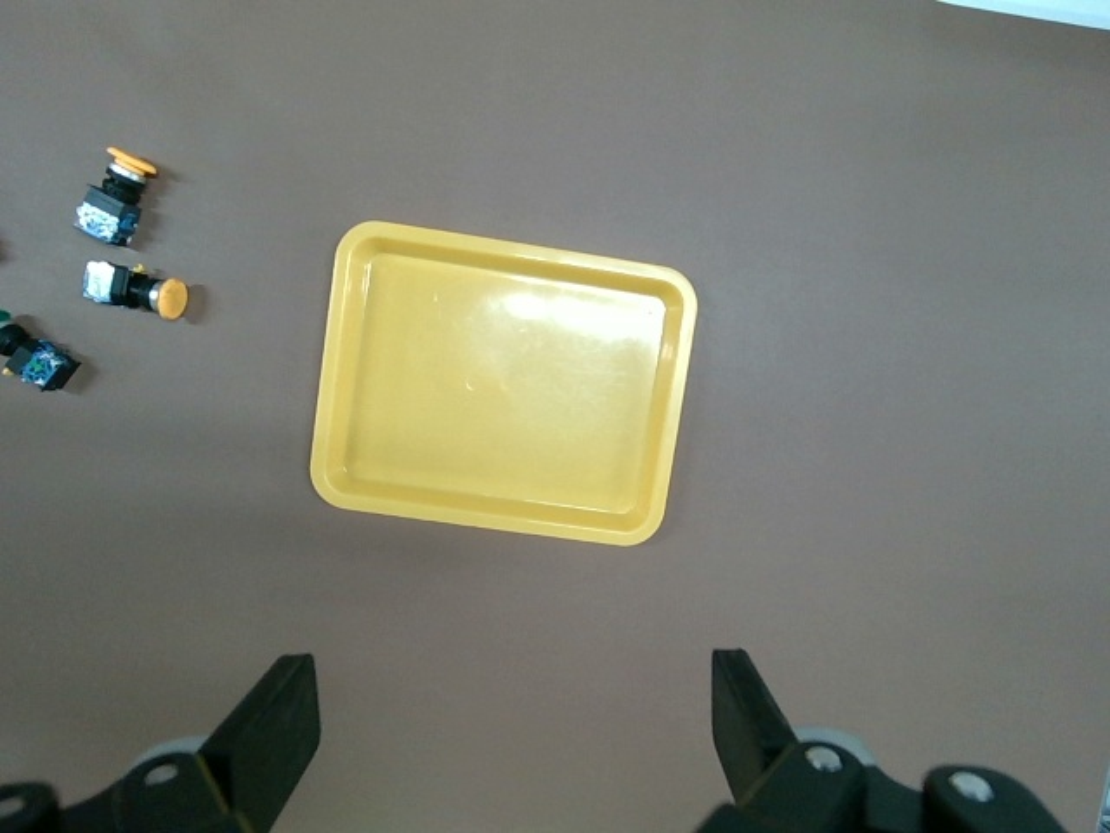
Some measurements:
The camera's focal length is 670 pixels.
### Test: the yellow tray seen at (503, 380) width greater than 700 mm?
No

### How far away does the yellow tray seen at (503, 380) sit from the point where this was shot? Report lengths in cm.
64.4

